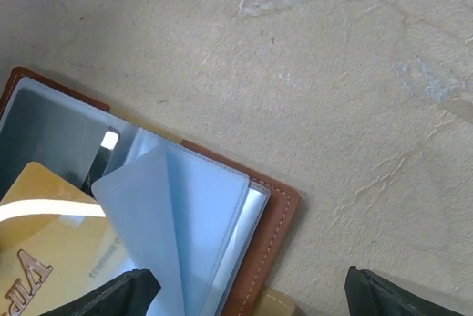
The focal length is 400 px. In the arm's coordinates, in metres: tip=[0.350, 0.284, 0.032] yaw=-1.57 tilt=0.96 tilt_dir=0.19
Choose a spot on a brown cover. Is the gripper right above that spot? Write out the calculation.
Brown cover: at (269, 237)
Going straight down, the gripper lands at: (257, 263)
Offset right in the picture ≈ 0.005 m
Offset up in the picture ≈ 0.011 m
Picture right, in the arm's axes = (cos(yaw), sin(yaw)) = (cos(-1.57), sin(-1.57)) = (0.001, -1.000)
Picture up, in the arm's axes = (-sin(yaw), cos(yaw)) = (1.000, 0.001)
Move = offset right × picture right + offset up × picture up = 0.005 × (0.001, -1.000) + 0.011 × (1.000, 0.001) = (0.011, -0.005) m
Goal = tip + move = (0.350, 0.284) + (0.011, -0.005) = (0.361, 0.279) m
Length of the move = √(0.011² + (-0.005)²) = 0.012 m
Lined up (within 0.02 m)? 0.012 < 0.02, so yes
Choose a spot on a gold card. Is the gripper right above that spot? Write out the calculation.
Gold card: at (51, 236)
Going straight down, the gripper lands at: (257, 263)
Offset right in the picture ≈ -0.083 m
Offset up in the picture ≈ 0.012 m
Picture right, in the arm's axes = (cos(yaw), sin(yaw)) = (cos(-1.57), sin(-1.57)) = (0.001, -1.000)
Picture up, in the arm's axes = (-sin(yaw), cos(yaw)) = (1.000, 0.001)
Move = offset right × picture right + offset up × picture up = -0.083 × (0.001, -1.000) + 0.012 × (1.000, 0.001) = (0.012, 0.083) m
Goal = tip + move = (0.350, 0.284) + (0.012, 0.083) = (0.362, 0.367) m
Length of the move = √(0.012² + 0.083²) = 0.084 m
Lined up (within 0.02 m)? 0.084 ≥ 0.02, so no
